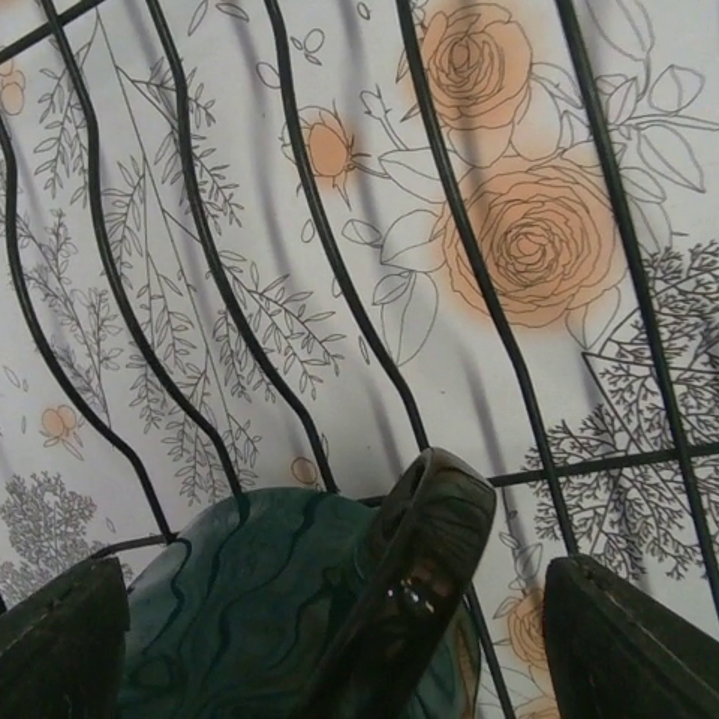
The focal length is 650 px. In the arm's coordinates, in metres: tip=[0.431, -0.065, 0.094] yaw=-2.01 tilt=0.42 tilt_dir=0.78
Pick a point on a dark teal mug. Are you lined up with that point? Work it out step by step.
Dark teal mug: at (267, 614)
Going straight down, the gripper lands at: (378, 523)
Error right in the picture ≈ -0.019 m
Error up in the picture ≈ -0.020 m
Picture right, in the arm's axes = (cos(yaw), sin(yaw)) = (cos(-2.01), sin(-2.01)) = (-0.425, -0.905)
Picture up, in the arm's axes = (-sin(yaw), cos(yaw)) = (0.905, -0.425)
Move = error right · picture right + error up · picture up = -0.019 · (-0.425, -0.905) + (-0.020) · (0.905, -0.425) = (-0.010, 0.026) m
Target = tip + move = (0.431, -0.065) + (-0.010, 0.026) = (0.421, -0.039) m
Length of the move = √((-0.010)² + 0.026²) = 0.028 m
Lined up (within 0.02 m)? 0.028 ≥ 0.02, so no
